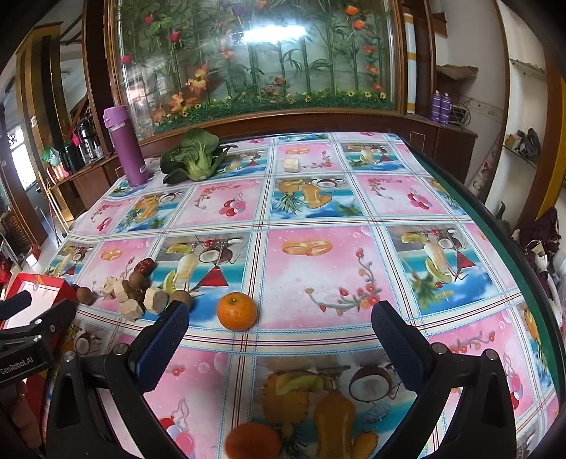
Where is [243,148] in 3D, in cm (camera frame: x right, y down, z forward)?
(-9.0, -22.1, 49.5)

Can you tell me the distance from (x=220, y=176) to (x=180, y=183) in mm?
90

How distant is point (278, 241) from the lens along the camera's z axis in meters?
0.25

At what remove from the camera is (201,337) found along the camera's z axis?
165mm

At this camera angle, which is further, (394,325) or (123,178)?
(123,178)

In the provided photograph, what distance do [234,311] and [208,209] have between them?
0.20 meters

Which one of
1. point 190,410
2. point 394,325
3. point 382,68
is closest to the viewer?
point 394,325

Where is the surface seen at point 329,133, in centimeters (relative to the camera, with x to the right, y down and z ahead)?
(12.5, -26.5, 49.7)

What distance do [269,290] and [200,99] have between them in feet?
4.28

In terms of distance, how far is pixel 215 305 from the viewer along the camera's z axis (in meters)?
0.19

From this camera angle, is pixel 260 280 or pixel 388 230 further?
pixel 388 230

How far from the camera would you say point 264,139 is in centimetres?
51.6

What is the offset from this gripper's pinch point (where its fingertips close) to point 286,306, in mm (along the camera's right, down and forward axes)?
(4, 23, 55)

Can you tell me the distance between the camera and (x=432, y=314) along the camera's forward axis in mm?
154

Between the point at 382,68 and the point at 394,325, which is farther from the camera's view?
the point at 382,68

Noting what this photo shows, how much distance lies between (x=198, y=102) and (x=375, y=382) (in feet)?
4.68

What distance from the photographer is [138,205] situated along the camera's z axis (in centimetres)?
36.5

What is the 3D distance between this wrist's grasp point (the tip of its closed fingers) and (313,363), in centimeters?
6.2

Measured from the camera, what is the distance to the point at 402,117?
1.02m

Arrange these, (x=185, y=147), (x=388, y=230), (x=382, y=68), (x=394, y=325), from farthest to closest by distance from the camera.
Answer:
(x=382, y=68) → (x=185, y=147) → (x=388, y=230) → (x=394, y=325)

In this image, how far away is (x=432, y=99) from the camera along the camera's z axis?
913mm

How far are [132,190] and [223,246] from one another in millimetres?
374

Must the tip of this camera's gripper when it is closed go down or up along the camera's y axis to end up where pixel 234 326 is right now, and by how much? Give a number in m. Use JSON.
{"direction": "down", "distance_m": 0.031}

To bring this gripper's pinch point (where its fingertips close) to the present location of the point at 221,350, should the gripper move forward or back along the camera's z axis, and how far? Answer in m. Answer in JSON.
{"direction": "forward", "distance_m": 0.026}

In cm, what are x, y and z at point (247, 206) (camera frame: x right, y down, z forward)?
(-4.8, -4.7, 30.9)

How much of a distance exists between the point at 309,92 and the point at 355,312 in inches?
50.39

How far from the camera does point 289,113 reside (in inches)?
41.47
